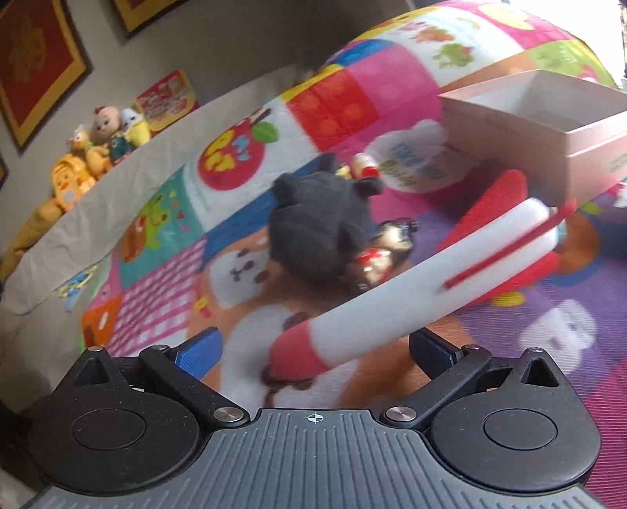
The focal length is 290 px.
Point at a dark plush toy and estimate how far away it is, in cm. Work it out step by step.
Pixel: (318, 227)
Edges: (277, 204), (368, 230)
Size in pixels = √((368 − 277)² + (230 − 204)²) = 95 px
Physical size ≈ 6.5 cm
Depth = focal length × physical size ÷ size in pixels = 290 × 6.5 ÷ 95 = 19.8 cm
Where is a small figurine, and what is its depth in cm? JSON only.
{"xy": [390, 248], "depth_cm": 19.1}
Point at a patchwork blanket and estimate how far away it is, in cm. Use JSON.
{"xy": [192, 266], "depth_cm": 35.9}
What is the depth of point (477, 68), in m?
0.32
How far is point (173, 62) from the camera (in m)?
0.91
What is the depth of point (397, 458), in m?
0.05
